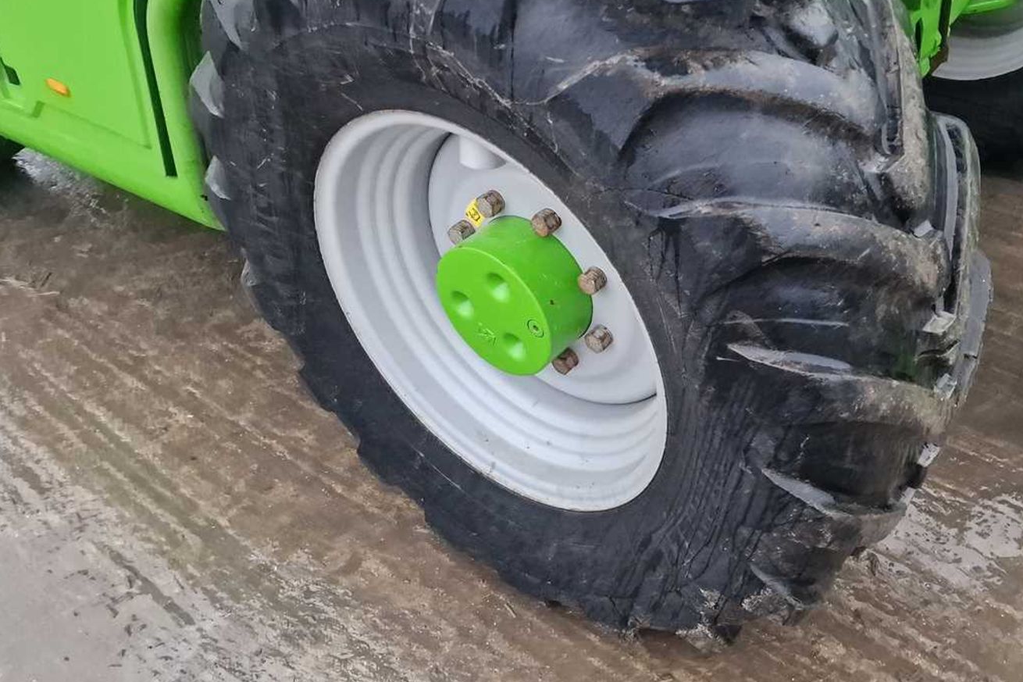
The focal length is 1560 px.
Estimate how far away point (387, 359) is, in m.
2.506
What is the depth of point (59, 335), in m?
3.148
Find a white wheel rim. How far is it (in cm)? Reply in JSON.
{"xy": [431, 358], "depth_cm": 255.3}
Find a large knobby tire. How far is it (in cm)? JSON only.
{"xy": [674, 191], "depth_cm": 187.0}
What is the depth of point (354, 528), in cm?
263.7
